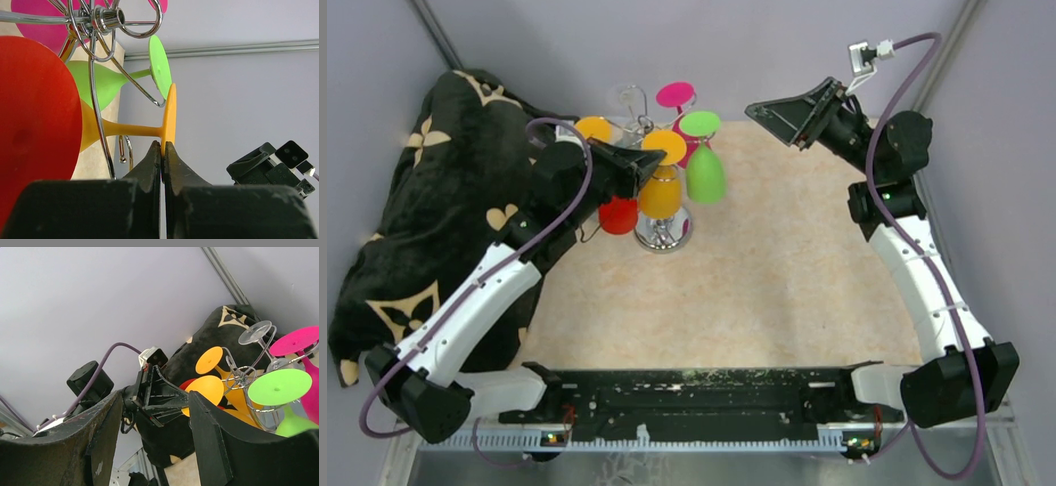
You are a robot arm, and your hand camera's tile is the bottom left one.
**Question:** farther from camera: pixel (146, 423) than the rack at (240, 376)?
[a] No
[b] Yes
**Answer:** b

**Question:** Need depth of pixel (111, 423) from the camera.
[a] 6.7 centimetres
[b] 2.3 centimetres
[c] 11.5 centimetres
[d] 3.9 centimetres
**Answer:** c

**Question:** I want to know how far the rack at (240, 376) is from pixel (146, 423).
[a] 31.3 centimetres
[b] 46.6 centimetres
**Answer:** b

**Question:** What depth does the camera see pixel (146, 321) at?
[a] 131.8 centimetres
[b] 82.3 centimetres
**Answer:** b

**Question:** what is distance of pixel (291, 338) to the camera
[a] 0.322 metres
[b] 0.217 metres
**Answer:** a

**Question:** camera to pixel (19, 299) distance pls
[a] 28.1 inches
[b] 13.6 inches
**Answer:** a

